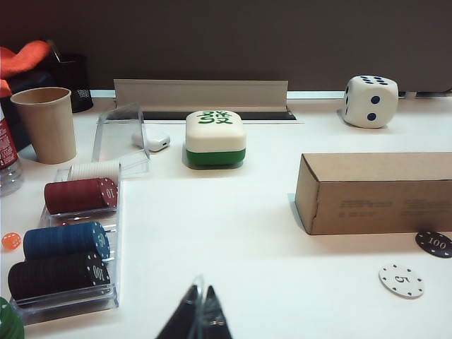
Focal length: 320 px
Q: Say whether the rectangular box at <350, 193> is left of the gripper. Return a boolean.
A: False
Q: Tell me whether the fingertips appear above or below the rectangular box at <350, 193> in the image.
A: Below
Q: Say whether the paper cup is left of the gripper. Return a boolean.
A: True
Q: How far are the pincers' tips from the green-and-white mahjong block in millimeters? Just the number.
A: 350
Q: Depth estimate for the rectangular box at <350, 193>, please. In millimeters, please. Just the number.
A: 322
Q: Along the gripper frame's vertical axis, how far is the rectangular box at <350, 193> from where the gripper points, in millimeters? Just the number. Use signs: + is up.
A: -97
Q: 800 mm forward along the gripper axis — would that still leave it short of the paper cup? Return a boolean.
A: False
